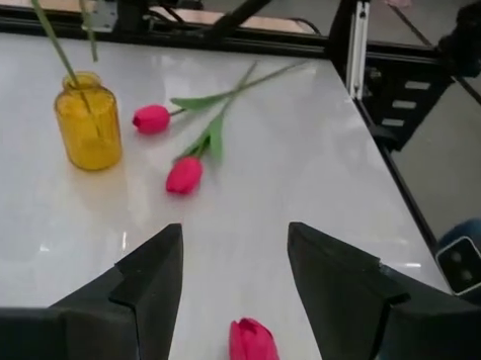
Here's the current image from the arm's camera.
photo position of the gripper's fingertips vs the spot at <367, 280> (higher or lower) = higher
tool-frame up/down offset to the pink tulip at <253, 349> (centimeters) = 13 down
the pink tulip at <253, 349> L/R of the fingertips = right
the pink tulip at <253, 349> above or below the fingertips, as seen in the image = below
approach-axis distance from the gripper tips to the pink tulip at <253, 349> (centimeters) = 8
